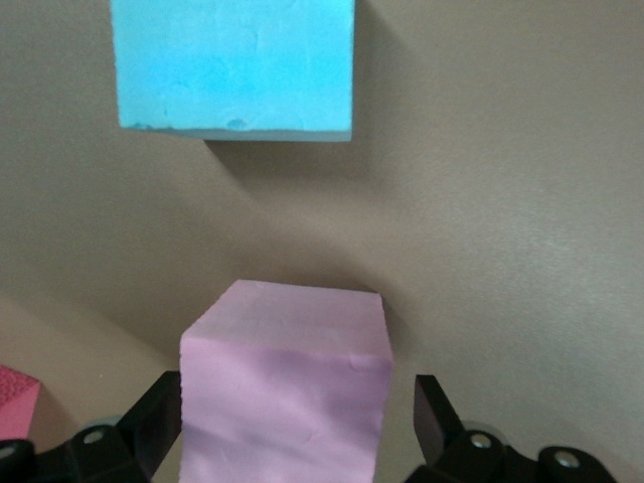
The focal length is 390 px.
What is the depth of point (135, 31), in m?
0.096
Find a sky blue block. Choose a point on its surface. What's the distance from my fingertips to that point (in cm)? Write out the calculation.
Where the fingertips would meet: pixel (300, 393), depth: about 16.4 cm
Sky blue block: pixel (211, 69), depth: about 9.8 cm
Ahead = object depth - fingertip depth = 9.8 - 16.4 = -6.6 cm
Right of the fingertips: about -1.8 cm
Down from the fingertips: about -10.7 cm
Distance = sqrt(ahead^2 + right^2 + down^2) = sqrt((-6.6)^2 + (-1.8)^2 + (-10.7)^2) = 12.7 cm
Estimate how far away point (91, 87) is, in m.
0.157
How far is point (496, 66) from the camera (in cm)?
14.8
